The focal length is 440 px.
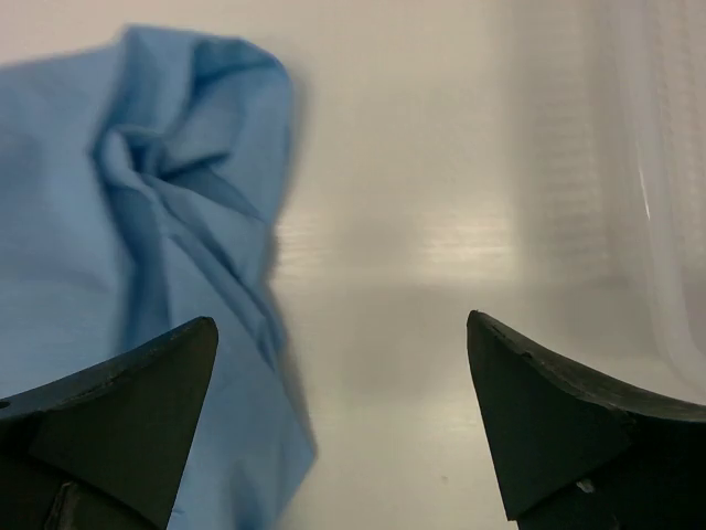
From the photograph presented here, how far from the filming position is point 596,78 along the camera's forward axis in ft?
0.899

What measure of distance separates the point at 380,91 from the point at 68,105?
20.4cm

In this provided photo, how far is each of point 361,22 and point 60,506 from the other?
30.4 centimetres

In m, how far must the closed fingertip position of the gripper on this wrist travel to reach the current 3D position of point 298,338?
0.159

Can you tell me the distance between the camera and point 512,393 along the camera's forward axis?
0.349 feet

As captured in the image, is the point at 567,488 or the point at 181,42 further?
the point at 181,42

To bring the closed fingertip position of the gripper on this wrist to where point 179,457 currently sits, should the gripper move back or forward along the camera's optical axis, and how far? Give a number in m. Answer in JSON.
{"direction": "back", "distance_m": 0.031}

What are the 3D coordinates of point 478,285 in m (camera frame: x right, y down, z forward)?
(0.081, 0.011, 0.287)

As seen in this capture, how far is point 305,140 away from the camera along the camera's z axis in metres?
0.297

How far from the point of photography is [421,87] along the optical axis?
0.942 ft

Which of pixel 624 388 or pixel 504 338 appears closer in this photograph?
pixel 624 388

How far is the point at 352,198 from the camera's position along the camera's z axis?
295 millimetres

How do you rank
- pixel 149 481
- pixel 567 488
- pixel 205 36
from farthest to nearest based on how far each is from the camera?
pixel 205 36, pixel 149 481, pixel 567 488

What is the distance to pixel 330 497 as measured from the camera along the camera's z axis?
0.303 meters

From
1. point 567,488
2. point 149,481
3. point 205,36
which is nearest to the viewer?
point 567,488

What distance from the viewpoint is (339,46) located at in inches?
11.51

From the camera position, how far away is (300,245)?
0.986 feet

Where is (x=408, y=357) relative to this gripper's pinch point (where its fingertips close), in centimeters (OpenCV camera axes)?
(4.1, 4.1, 14.5)

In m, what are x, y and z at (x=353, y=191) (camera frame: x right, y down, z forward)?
(-0.001, -0.052, 0.295)

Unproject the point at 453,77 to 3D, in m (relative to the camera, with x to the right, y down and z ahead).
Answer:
(0.065, -0.125, 0.284)

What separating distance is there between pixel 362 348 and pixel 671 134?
238mm

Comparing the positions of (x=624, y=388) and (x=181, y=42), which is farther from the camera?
(x=181, y=42)

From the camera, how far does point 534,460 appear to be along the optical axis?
94mm

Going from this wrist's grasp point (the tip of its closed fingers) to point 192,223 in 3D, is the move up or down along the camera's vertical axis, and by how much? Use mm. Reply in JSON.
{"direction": "up", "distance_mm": 47}

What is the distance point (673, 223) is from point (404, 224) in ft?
0.553

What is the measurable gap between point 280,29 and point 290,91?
55 millimetres

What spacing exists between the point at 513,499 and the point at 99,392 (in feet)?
0.321
